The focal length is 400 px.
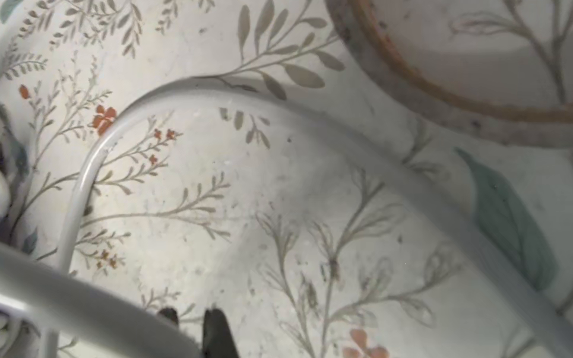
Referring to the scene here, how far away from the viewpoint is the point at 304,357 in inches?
5.66

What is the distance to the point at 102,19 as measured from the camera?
0.161 meters

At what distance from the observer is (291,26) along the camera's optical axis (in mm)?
132

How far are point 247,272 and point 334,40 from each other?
0.080 m

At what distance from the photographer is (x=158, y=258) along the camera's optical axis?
0.162m

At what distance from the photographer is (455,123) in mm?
97

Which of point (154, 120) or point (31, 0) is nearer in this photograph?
point (154, 120)

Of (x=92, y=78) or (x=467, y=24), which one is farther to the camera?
(x=92, y=78)

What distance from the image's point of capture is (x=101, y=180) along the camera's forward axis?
0.171 meters

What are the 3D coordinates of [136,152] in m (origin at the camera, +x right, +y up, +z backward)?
(-0.064, 0.010, -0.162)

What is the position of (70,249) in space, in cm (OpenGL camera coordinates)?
(-10.3, -3.2, -18.1)

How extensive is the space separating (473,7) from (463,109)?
0.035 m

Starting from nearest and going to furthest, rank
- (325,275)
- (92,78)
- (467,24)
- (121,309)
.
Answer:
(121,309)
(467,24)
(325,275)
(92,78)

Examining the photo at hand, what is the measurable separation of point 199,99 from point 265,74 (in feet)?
0.093

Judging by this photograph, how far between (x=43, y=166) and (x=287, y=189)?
0.132 m

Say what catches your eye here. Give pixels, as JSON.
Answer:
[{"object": "cord", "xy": [75, 299]}]

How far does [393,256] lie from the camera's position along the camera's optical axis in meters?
0.130

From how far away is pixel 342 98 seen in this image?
12.9 centimetres
